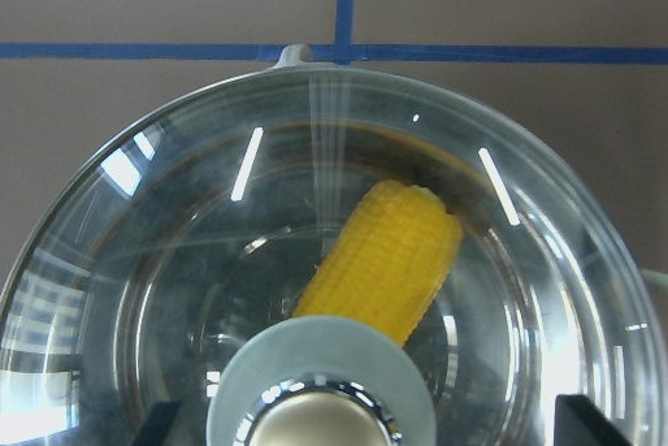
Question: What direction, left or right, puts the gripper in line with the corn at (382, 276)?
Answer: Right

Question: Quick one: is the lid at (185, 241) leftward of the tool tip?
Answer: Yes

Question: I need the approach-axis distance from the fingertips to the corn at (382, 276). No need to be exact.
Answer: About 10 centimeters

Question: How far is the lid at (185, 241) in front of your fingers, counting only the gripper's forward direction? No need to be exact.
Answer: About 13 centimeters

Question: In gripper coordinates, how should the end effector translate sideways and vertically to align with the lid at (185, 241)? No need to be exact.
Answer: Left: 8 centimeters / up: 2 centimeters

